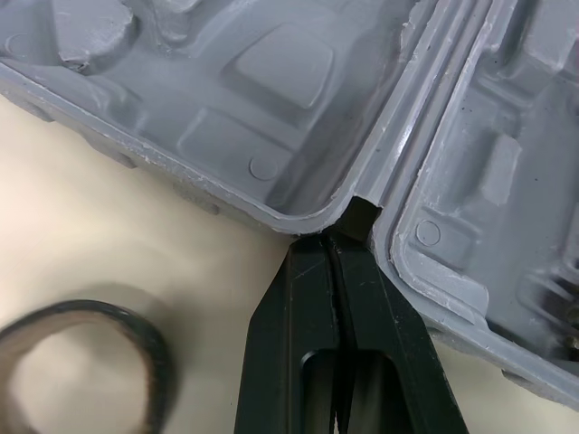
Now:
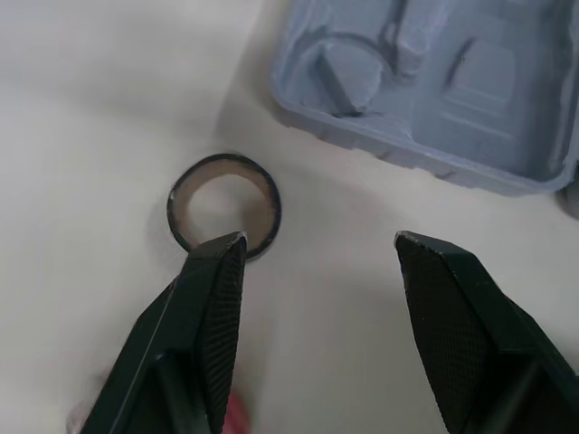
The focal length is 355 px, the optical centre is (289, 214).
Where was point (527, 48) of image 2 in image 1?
[571, 238]
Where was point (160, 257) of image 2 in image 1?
out of view
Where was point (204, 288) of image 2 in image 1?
on the gripper
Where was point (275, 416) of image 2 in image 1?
out of view
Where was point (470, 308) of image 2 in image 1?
on the gripper
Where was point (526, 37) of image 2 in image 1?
[571, 222]
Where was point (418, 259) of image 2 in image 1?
on the gripper
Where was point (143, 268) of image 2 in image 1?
out of view
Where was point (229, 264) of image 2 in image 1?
on the gripper
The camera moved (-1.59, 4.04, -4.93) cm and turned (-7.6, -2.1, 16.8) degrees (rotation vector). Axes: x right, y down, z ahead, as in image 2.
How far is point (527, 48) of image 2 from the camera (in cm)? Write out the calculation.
Same point in image 1: (571, 238)
Lens distortion: too large to triangulate
Depth: about 15.6 cm
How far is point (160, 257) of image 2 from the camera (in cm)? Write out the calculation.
Same point in image 1: out of view, so can't triangulate
Depth: about 13.2 cm
